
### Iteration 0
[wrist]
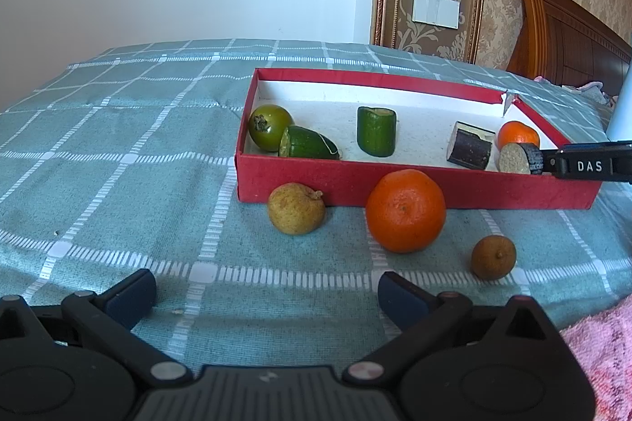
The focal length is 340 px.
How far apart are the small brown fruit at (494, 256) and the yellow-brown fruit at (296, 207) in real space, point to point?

10.8cm.


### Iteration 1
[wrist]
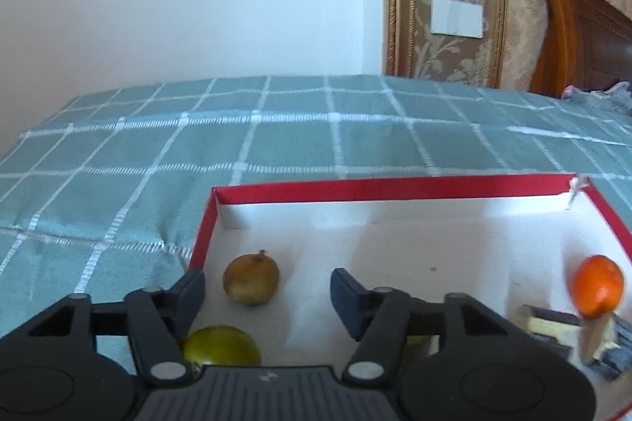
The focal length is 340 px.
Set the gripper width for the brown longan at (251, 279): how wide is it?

3.1cm.

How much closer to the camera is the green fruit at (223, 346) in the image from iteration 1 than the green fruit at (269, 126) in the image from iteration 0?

10.5cm.

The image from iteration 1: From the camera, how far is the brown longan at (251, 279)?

17.0cm.

